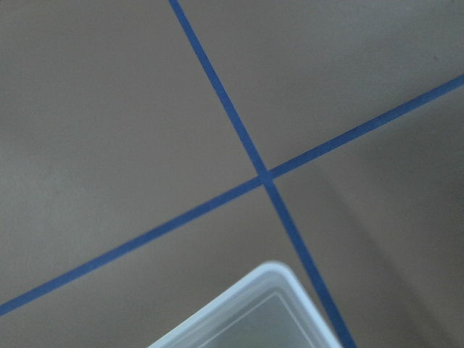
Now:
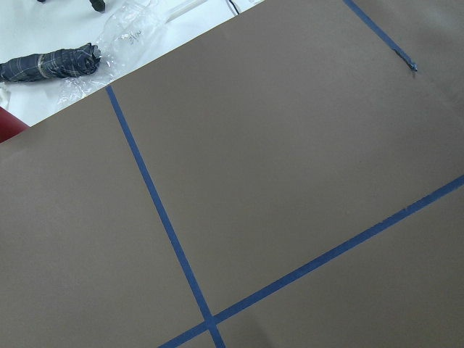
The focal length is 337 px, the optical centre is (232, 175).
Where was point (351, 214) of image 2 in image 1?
[440, 59]
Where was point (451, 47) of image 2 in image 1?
out of view
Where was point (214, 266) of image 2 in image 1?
[269, 118]
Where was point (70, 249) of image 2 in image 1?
[92, 104]
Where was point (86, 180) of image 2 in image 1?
[111, 32]
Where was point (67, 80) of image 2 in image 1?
out of view
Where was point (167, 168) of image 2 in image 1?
[209, 16]
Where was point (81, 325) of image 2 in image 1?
[106, 184]
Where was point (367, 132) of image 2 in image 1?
out of view
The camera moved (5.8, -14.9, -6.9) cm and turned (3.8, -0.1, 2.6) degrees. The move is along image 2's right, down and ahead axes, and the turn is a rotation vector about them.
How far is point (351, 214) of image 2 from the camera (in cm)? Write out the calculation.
Match in image 1: (440, 59)
Lens distortion: small
With the camera's turn undone = (440, 59) rotated by (-3.8, 0.1, -2.6) degrees = (432, 74)
Disparity in y = 74 - 214 = -140 px
Pixels from centre = 74 - 175 = -101 px
Depth = (focal length * move down - pixels from centre * move ahead) / disparity = (337 * (-14.9) - (-101) * (-6.9)) / (-140) = (-5021.3 - 696.9) / (-140) = -5718.2 / (-140) = 40.8 cm
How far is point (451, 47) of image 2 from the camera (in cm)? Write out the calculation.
Match in image 1: out of view, so can't triangulate
Estimated depth ~ 46.5 cm
